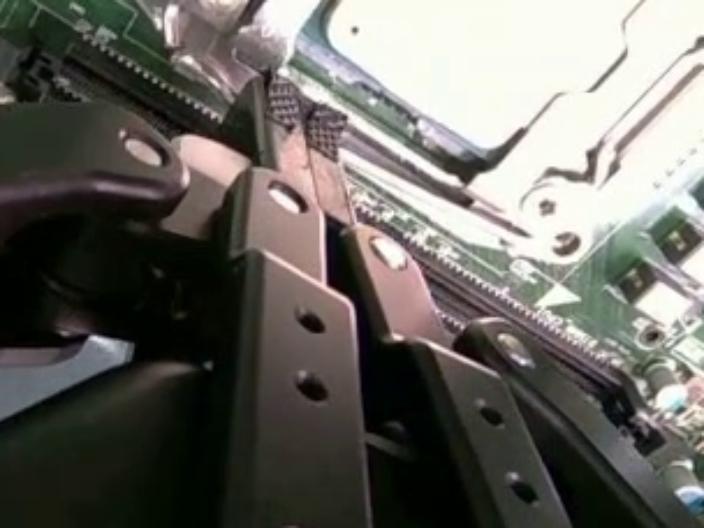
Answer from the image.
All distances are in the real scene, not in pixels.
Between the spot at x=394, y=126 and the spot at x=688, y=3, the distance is 48 millimetres.
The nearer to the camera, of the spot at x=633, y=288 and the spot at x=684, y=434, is the spot at x=633, y=288.
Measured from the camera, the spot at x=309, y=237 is 122 millimetres away.
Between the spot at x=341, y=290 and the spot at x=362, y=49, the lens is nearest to the spot at x=341, y=290.
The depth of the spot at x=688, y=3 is 156 millimetres.
